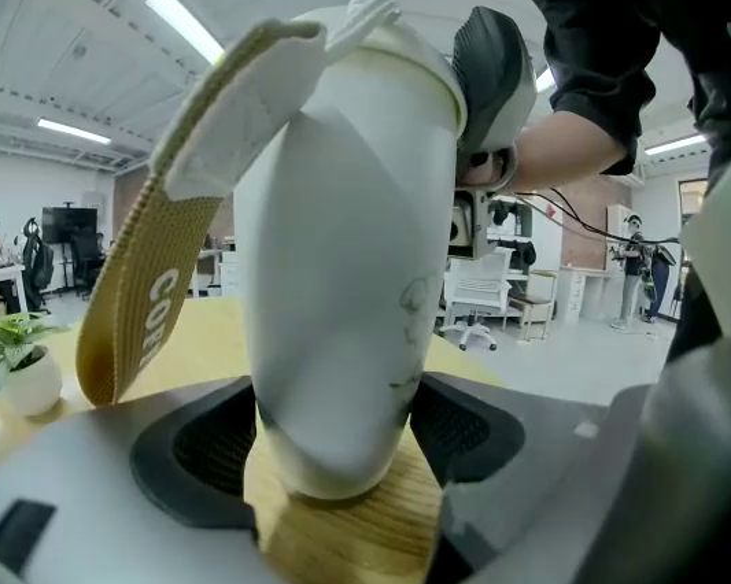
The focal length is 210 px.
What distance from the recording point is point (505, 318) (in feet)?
7.531

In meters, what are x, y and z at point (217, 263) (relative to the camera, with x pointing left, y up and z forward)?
(2.309, 0.405, 2.745)

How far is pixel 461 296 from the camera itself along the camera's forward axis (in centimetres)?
181.4

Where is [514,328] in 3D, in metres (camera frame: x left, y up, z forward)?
(-1.804, -0.464, 2.295)

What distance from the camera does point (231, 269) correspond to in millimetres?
2315

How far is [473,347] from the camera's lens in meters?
1.877

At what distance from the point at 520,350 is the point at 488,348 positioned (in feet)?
1.142

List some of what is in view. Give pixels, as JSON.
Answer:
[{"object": "tan woven strap", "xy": [139, 289]}, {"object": "white bottle", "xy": [338, 248]}, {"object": "small white pot", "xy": [26, 385]}]

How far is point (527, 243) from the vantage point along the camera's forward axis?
2.135 m

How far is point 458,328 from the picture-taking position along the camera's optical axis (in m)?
2.098

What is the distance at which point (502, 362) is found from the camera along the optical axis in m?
1.635

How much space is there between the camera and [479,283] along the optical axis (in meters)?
1.756
